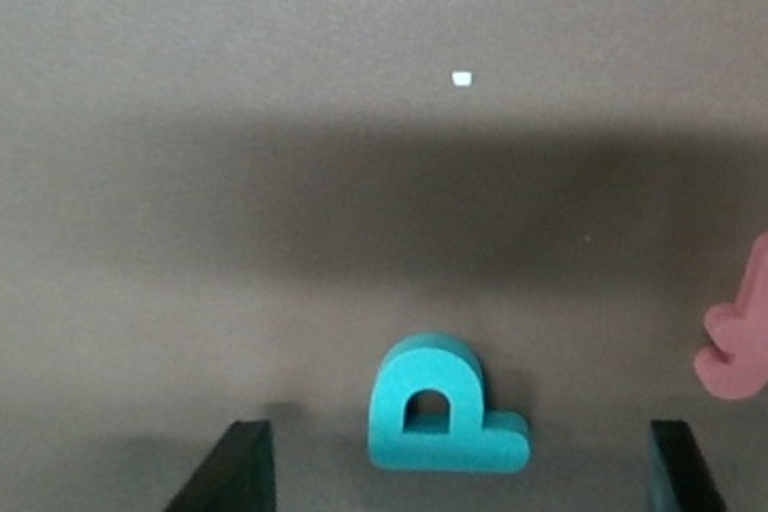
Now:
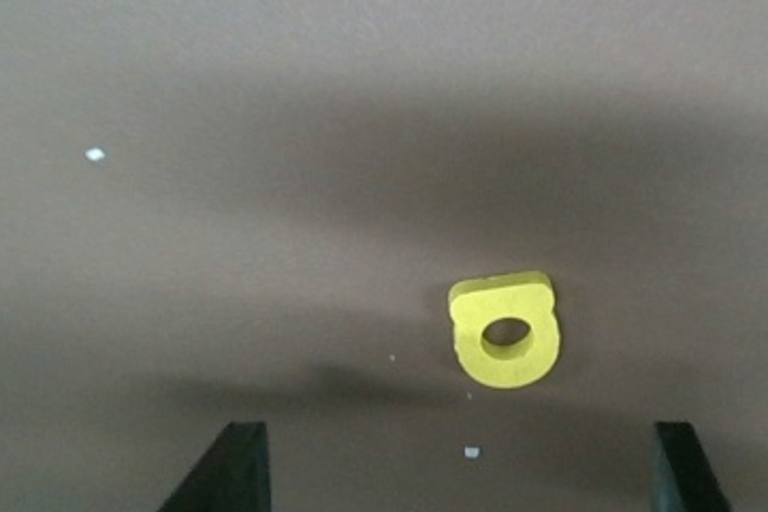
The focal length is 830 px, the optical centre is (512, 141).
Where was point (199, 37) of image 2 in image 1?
out of view
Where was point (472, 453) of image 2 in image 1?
[463, 80]
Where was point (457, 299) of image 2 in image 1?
out of view
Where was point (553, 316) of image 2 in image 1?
out of view
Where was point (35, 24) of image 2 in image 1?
out of view
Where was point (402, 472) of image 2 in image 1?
[372, 112]
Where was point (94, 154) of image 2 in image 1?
out of view
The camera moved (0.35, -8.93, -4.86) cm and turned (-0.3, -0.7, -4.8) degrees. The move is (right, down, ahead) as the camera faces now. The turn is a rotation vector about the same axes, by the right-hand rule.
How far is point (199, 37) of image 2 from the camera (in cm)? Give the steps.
In image 1: out of view, so can't triangulate
Depth ≈ 17.9 cm
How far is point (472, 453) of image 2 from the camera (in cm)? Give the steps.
In image 1: (463, 80)
Lens distortion: small
With the camera's turn undone = (463, 80) rotated by (0.3, 0.7, 4.8) degrees = (479, 72)
Shift in y = 72 - 453 = -381 px
Pixels from centre = 72 - 141 = -69 px
Depth = (focal length * move down - pixels from centre * move ahead) / shift = (830 * (-8.93) - (-69) * (-4.86)) / (-381) = (-7411.9 - 335.34) / (-381) = -7747.24 / (-381) = 20.3 cm
